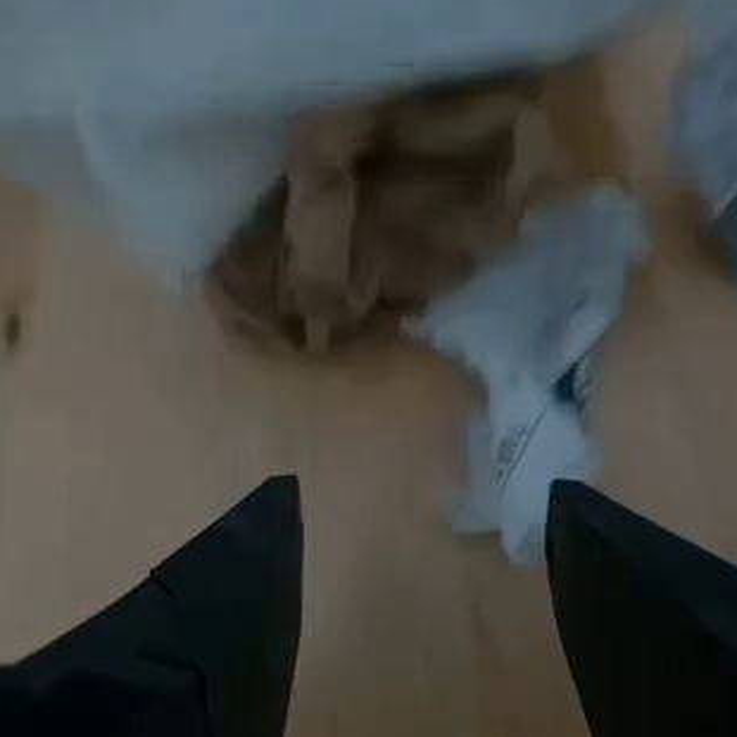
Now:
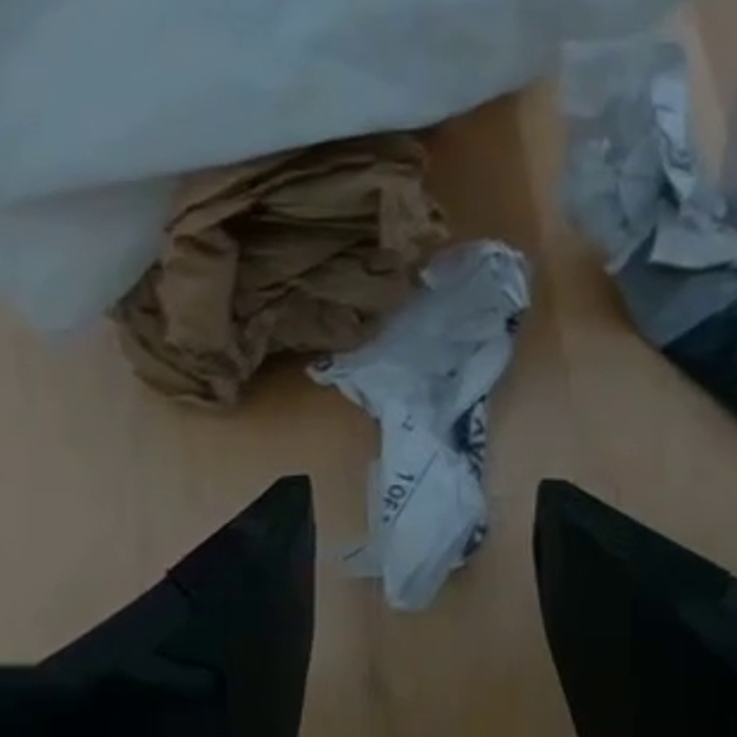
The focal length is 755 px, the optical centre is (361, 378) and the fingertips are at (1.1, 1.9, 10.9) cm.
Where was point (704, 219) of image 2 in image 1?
out of view
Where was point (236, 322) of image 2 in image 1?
[351, 266]
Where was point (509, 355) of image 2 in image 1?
[617, 308]
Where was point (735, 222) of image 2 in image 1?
out of view
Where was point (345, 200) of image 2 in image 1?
[467, 137]
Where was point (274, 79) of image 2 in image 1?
[404, 2]
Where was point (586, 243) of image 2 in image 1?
[687, 188]
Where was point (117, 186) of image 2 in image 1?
[247, 121]
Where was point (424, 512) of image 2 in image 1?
[537, 466]
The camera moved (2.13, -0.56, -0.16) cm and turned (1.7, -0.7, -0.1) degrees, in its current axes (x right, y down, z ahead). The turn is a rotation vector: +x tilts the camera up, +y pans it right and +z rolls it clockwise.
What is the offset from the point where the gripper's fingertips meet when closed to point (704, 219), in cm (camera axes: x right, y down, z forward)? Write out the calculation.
Same point in image 1: out of view, so can't triangulate
Estimated depth ≈ 14.3 cm
Right of the camera = (x - centre x) × depth / focal length = (704 - 361) × 14.3 / 755 = 6.5 cm
Down from the camera = (y - centre y) × depth / focal length = (219 - 378) × 14.3 / 755 = -3.0 cm
Offset = (right, down, depth) - fingertips = (6.5, -3.0, 14.3) - (1.1, 1.9, 10.9) = (5.4, -4.9, 3.4) cm
If I closed now, would that point be between the fingertips? no
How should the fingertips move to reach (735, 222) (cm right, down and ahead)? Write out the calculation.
Same point in image 1: out of view, so can't triangulate
Estimated depth ≈ 14.6 cm
Right of the camera = (x - centre x) × depth / focal length = (735 - 361) × 14.6 / 755 = 7.2 cm
Down from the camera = (y - centre y) × depth / focal length = (222 - 378) × 14.6 / 755 = -3.0 cm
Offset = (right, down, depth) - fingertips = (7.2, -3.0, 14.6) - (1.1, 1.9, 10.9) = (6.1, -4.9, 3.7) cm
If I closed now, would that point be between the fingertips? no
